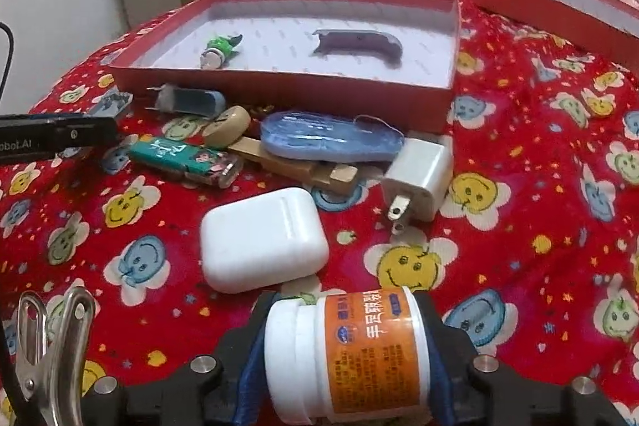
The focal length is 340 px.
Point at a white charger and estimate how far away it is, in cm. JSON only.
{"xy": [416, 181], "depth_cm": 14.9}
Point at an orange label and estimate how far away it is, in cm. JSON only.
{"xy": [369, 330], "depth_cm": 9.0}
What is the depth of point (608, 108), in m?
0.208
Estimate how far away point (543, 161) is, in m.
0.166
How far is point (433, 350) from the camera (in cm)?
8.5
